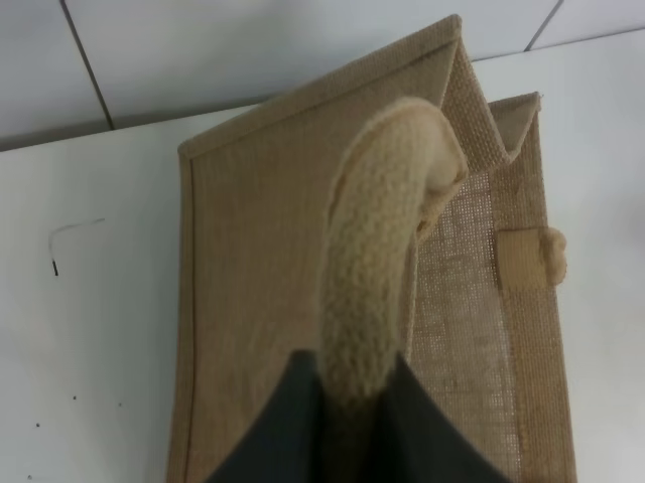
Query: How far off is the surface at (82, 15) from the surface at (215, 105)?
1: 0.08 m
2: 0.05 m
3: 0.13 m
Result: 3
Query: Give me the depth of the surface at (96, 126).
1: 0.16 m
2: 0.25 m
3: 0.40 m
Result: 3
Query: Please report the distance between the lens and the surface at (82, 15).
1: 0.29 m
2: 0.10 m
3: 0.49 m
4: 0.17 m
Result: 1
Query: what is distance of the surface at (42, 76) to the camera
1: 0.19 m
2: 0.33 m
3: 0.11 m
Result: 2
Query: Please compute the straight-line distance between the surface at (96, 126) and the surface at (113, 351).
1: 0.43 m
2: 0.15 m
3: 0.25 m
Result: 2
